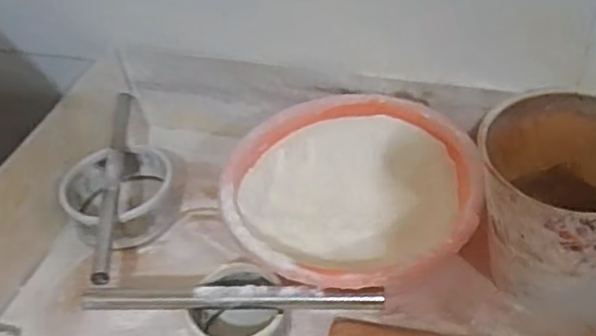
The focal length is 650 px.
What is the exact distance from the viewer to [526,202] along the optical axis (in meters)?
0.543

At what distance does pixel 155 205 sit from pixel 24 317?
0.180 meters

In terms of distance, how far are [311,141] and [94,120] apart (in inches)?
11.81

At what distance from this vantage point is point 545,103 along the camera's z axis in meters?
0.641

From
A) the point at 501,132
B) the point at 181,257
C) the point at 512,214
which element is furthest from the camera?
the point at 181,257

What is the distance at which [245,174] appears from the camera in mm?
728

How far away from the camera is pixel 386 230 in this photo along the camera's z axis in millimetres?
738

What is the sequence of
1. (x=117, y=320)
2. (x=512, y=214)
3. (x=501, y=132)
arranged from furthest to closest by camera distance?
(x=117, y=320) > (x=501, y=132) > (x=512, y=214)

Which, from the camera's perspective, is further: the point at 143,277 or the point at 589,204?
the point at 143,277

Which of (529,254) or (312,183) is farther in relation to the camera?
(312,183)

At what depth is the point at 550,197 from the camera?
27.44 inches

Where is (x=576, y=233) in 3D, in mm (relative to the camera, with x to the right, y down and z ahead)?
(239, 56, 537)

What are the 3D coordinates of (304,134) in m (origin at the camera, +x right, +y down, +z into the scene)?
(0.008, -0.040, 0.767)

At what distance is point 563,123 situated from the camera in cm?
65.0

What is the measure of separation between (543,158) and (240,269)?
1.134 feet

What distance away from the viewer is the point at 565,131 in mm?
656

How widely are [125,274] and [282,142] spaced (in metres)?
0.234

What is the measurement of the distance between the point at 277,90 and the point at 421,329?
354 millimetres

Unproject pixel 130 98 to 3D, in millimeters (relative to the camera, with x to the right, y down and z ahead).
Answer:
(-222, -93, 890)

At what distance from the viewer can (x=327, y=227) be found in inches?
29.22

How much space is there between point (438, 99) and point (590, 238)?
27.2 cm

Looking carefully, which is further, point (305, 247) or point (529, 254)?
point (305, 247)

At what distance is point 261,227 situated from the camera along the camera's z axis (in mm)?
697
